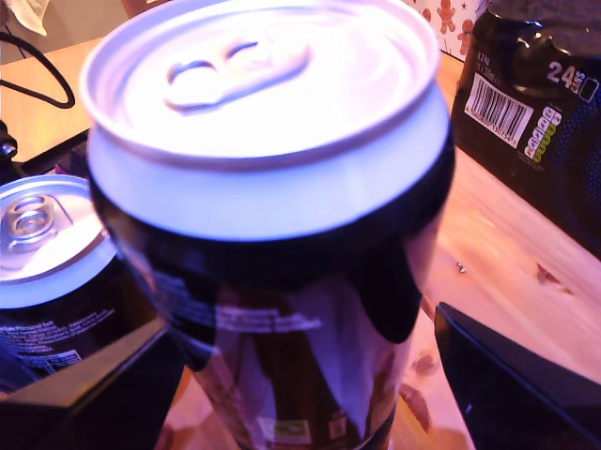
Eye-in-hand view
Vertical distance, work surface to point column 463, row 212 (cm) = 0.0
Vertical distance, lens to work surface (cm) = 25.8
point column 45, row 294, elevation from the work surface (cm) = 14.6
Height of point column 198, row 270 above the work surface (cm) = 21.2
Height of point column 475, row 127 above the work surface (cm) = 3.1
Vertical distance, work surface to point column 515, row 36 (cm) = 11.0
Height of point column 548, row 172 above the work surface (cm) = 3.6
